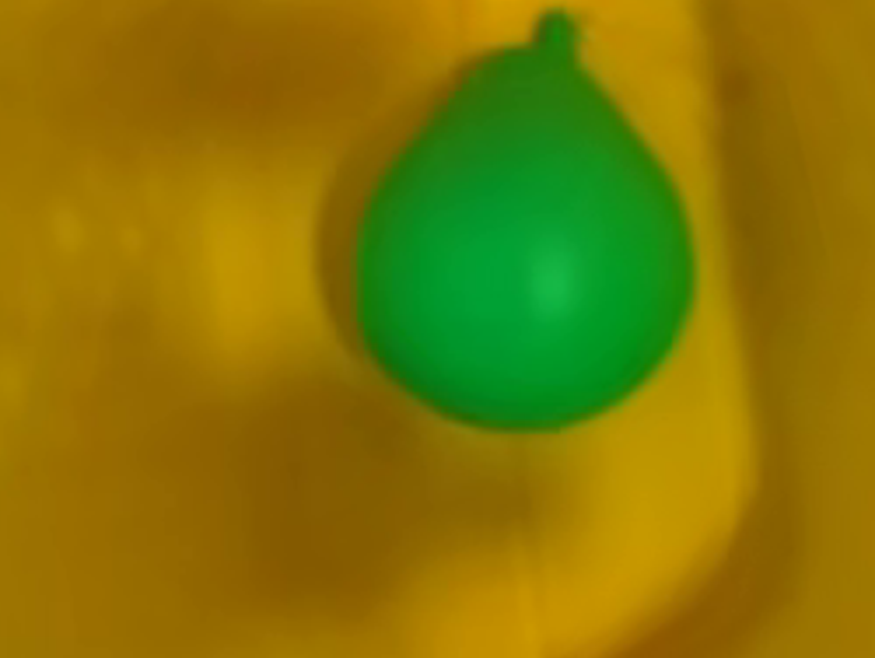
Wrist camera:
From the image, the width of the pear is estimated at 6.4 cm.
